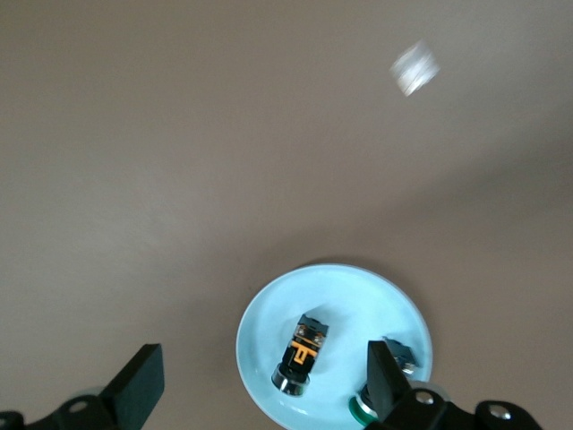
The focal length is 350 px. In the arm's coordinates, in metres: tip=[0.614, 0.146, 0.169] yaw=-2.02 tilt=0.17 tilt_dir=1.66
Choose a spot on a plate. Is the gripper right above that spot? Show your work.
Plate: pixel (340, 290)
Going straight down, the gripper lands at: (305, 249)
Offset right in the picture: about 0.034 m
Offset up in the picture: about -0.040 m
Picture right, in the arm's axes = (cos(yaw), sin(yaw)) = (cos(-2.02), sin(-2.02)) = (-0.434, -0.901)
Picture up, in the arm's axes = (-sin(yaw), cos(yaw)) = (0.901, -0.434)
Move = offset right * picture right + offset up * picture up = 0.034 * (-0.434, -0.901) + (-0.040) * (0.901, -0.434) = (-0.051, -0.013) m
Target = tip + move = (0.614, 0.146) + (-0.051, -0.013) = (0.563, 0.133) m
Distance to move = sqrt((-0.051)^2 + (-0.013)^2) = 0.053 m
Lined up (within 0.02 m)? 0.053 >= 0.02, so no
